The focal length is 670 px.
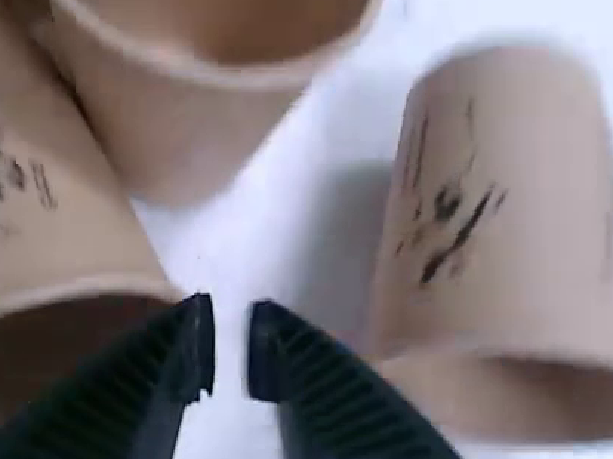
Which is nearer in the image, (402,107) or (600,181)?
(600,181)

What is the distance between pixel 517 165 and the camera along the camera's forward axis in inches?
6.58

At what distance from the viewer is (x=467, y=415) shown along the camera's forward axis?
201 mm

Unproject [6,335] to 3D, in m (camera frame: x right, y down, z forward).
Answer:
(-0.087, 0.031, 0.187)

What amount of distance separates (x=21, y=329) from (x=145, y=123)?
81 mm

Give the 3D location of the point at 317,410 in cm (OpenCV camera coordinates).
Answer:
(0.2, 2.7, 10.0)

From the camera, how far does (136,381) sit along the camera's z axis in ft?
0.346

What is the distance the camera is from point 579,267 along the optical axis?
0.155 m

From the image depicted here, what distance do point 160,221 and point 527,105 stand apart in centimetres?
11.0

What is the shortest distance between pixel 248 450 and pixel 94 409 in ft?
0.343

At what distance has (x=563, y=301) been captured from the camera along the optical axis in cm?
15.0

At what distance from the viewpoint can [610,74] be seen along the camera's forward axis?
0.250 metres

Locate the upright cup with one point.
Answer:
(197, 14)

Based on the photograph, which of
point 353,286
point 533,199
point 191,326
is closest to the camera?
point 191,326

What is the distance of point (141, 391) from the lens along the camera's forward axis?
0.103 m

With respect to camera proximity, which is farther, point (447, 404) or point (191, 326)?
point (447, 404)

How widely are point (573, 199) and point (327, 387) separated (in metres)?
0.088

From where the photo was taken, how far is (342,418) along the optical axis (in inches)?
3.88
